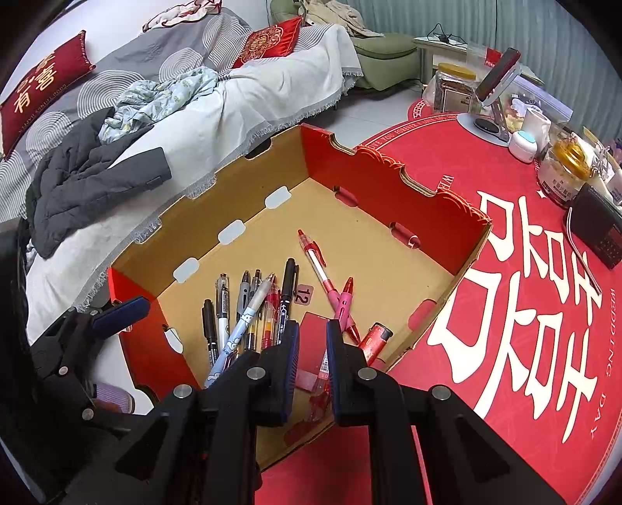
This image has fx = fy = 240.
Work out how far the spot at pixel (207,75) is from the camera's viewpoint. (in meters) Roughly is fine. About 0.67m.
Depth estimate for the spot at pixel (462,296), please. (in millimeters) Roughly 212mm from the viewpoint.
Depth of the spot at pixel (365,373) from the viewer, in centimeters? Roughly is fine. It's roughly 8cm from the lens.
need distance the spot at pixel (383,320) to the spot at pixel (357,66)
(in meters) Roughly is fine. Estimated: 1.46m.
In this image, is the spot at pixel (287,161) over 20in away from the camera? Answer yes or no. No
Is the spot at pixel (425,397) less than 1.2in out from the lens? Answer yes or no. No
